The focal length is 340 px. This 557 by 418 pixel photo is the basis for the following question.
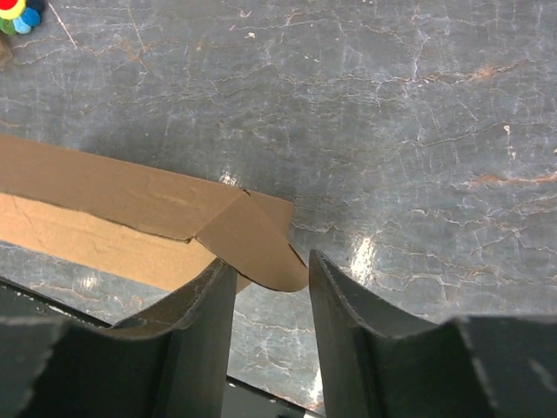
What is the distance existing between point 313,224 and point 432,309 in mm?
140

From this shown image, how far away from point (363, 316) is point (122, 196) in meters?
0.141

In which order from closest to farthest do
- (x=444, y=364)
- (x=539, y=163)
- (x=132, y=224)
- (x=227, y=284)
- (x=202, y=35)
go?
(x=444, y=364), (x=227, y=284), (x=132, y=224), (x=539, y=163), (x=202, y=35)

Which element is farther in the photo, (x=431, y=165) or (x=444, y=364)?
(x=431, y=165)

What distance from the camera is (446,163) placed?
32.1 centimetres

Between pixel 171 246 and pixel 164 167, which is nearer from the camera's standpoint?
pixel 171 246

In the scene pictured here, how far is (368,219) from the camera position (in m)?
0.334

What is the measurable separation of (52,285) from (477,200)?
471mm

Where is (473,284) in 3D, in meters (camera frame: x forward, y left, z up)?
(0.318, -0.184, -0.070)

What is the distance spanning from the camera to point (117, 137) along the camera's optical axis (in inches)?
15.06

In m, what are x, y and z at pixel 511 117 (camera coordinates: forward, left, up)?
(0.311, -0.216, 0.085)

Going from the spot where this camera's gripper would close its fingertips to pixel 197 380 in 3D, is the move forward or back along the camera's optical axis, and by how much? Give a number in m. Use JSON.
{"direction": "back", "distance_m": 0.074}

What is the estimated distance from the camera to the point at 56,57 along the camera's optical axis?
15.62 inches

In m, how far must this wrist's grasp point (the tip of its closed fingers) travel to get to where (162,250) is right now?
0.058

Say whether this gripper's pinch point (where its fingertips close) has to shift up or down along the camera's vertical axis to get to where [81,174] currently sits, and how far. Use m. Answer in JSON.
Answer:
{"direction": "up", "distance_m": 0.040}

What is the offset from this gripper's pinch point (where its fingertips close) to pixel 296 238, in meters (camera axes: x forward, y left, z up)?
(0.197, -0.022, -0.008)

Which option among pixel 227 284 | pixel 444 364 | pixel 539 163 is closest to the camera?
pixel 444 364

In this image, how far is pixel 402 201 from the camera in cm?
32.8

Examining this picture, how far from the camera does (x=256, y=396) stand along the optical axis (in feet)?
1.161

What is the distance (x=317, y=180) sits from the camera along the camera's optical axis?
343mm

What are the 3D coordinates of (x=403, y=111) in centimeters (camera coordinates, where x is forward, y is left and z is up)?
(32.8, -12.2, 9.5)

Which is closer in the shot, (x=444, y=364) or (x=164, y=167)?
(x=444, y=364)

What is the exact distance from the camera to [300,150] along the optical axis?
0.346 metres

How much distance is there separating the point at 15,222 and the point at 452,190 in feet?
1.116

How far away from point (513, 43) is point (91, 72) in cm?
43.9

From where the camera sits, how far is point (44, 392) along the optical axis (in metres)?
0.031

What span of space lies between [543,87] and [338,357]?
35.1cm
